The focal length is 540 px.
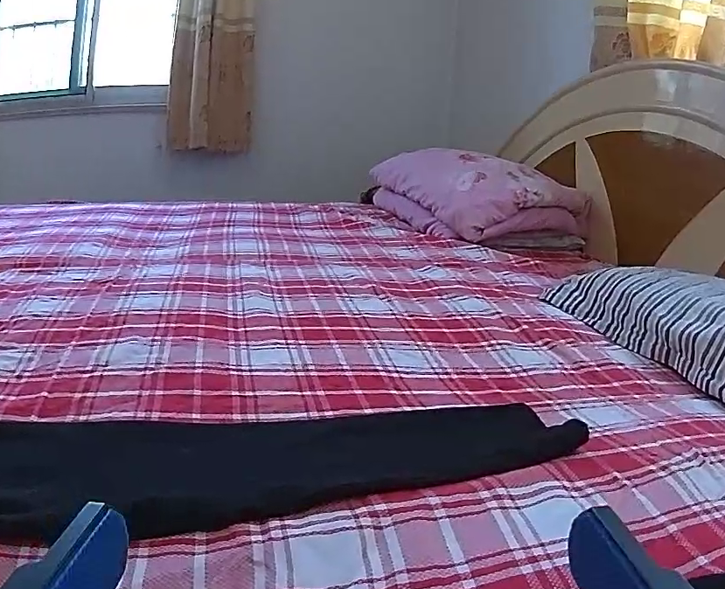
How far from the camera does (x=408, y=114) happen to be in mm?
2400

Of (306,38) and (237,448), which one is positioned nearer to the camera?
(237,448)

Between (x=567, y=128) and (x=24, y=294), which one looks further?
(x=567, y=128)

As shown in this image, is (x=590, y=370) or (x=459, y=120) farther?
(x=459, y=120)

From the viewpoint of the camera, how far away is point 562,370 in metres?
0.643

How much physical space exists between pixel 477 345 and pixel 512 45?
5.307 ft

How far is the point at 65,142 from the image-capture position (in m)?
2.089

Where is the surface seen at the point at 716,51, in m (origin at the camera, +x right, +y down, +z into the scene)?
(0.776, -0.556, 0.907)

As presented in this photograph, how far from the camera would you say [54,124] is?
6.719ft

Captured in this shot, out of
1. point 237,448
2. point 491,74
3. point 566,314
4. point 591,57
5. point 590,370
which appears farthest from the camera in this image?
point 491,74

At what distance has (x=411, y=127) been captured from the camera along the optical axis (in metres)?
2.420

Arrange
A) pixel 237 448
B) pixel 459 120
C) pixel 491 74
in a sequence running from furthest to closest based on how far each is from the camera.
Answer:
pixel 459 120 > pixel 491 74 > pixel 237 448

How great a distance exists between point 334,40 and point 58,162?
135.3 centimetres

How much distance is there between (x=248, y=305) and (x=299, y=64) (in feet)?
5.949

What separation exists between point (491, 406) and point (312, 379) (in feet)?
0.622

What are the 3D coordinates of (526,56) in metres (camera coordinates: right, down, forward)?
(0.600, -0.888, 1.782)

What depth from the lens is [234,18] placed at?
200.9 centimetres

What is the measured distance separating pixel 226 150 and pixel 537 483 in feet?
6.829

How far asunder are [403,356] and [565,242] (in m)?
0.850

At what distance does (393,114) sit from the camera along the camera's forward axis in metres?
2.383

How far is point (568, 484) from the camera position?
383mm

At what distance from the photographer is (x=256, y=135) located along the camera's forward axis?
227.7 cm

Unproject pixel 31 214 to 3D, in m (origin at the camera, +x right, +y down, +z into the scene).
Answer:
(-0.906, -0.243, 1.269)
